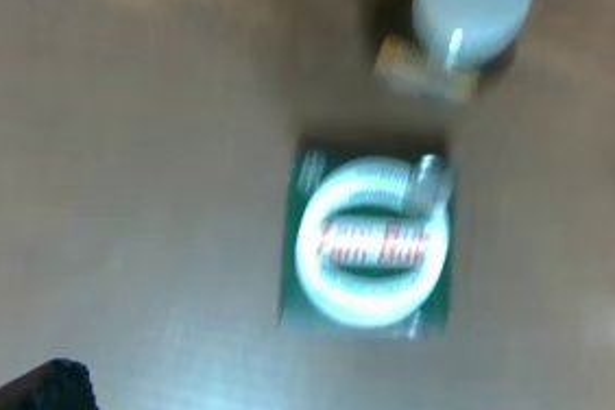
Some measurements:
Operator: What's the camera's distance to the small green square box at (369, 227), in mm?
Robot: 268 mm
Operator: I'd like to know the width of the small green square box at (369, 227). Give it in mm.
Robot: 62 mm
